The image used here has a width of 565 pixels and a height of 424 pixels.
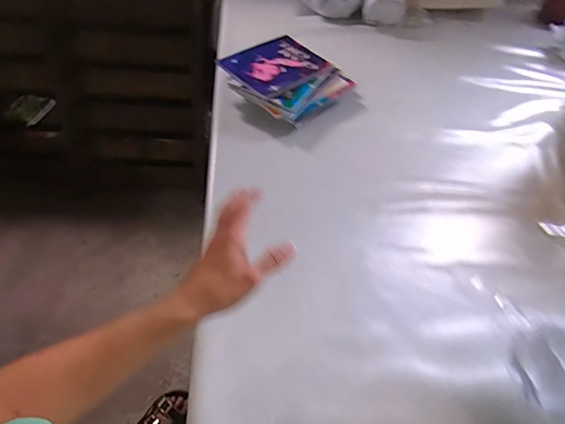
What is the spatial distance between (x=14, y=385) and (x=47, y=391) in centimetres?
2.2

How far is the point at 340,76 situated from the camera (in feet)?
2.798

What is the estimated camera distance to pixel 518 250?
0.632 m

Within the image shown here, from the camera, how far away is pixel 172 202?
4.994 ft

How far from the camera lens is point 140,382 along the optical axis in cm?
117.6

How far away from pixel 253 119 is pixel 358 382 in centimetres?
51.0

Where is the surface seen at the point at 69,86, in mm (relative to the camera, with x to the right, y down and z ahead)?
(-764, -452, 1480)

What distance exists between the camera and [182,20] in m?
1.407

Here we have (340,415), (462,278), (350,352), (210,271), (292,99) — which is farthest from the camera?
(292,99)

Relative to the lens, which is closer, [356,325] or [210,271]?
[210,271]

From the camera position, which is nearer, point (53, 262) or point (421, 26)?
point (421, 26)

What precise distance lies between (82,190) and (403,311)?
1.333 m

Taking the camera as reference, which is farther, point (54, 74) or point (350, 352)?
point (54, 74)

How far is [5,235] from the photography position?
145.1 centimetres

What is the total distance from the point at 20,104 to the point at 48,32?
0.959 ft

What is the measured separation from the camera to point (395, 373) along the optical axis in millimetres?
524

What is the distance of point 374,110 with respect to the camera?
0.872 meters

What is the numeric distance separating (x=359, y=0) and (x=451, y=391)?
0.952m

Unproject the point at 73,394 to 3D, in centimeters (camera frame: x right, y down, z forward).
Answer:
(-15.9, 13.9, 31.4)

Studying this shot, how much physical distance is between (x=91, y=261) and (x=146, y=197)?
0.295 meters

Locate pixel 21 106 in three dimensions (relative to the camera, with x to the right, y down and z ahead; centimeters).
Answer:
(-95.4, -38.7, 150.3)

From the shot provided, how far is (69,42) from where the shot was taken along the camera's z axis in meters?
1.425

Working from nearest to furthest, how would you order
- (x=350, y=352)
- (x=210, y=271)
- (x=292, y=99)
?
1. (x=210, y=271)
2. (x=350, y=352)
3. (x=292, y=99)
